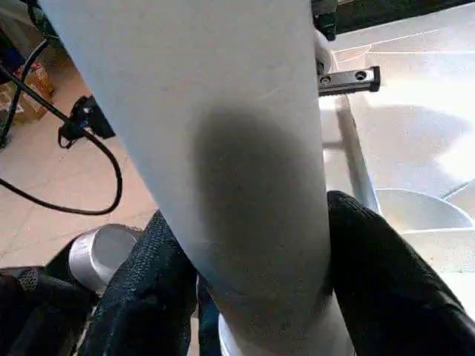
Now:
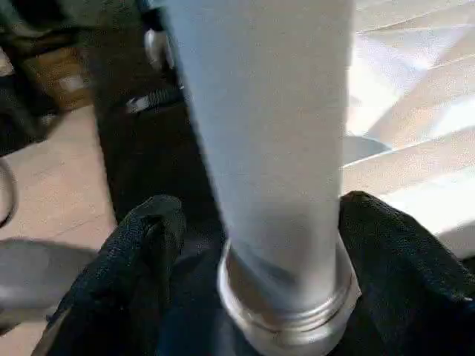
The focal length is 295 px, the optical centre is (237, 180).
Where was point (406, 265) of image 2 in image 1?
on the gripper
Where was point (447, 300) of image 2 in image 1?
on the gripper
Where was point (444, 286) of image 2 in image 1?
on the gripper
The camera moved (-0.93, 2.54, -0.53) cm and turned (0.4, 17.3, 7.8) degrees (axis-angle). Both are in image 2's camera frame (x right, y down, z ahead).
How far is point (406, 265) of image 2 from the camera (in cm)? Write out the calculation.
In image 1: it moves with the camera, so can't triangulate
Depth by eye ≈ 6.9 cm
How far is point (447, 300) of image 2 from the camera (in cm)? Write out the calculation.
In image 1: it moves with the camera, so can't triangulate
Depth by eye ≈ 5.8 cm
